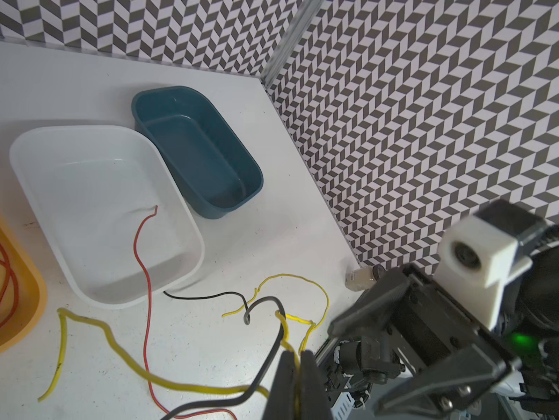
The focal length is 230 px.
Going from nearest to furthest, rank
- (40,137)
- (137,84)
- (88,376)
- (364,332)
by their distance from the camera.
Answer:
(364,332) < (88,376) < (40,137) < (137,84)

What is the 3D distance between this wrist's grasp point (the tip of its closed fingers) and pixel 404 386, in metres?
0.123

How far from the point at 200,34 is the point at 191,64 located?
8.0cm

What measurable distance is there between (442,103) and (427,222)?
275 mm

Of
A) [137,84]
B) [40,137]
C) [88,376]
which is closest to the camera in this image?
[88,376]

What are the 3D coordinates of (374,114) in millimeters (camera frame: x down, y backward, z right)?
(-243, -654, 265)

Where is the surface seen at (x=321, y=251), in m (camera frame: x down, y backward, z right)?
(0.120, -0.688, 0.129)

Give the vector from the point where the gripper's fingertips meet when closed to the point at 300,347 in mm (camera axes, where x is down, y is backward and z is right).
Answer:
(220, -394, 42)

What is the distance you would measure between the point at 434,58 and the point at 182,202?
0.621 meters

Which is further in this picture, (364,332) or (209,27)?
(209,27)

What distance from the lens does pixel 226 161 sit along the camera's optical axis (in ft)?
1.888

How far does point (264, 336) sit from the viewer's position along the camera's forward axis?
453 mm

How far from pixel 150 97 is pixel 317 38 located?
0.500m

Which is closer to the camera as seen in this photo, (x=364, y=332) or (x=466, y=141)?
(x=364, y=332)

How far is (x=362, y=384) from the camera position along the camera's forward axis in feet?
1.614

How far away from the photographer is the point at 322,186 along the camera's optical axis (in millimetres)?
800

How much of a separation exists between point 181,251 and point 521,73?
2.396 feet

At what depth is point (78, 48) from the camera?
1.664 ft

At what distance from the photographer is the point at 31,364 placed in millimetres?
276

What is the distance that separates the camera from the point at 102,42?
0.524 m

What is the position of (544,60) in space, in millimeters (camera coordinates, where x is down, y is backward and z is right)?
(-264, -436, 496)

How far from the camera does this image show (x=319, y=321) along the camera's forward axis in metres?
0.549

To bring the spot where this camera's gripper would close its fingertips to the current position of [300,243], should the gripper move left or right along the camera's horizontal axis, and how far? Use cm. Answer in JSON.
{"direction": "right", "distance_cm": 5.7}

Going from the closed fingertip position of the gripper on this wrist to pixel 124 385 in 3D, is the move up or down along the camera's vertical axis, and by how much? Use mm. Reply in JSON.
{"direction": "down", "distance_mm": 165}

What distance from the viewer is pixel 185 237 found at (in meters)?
0.424

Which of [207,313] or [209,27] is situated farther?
[209,27]

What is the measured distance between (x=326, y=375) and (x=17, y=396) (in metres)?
0.473
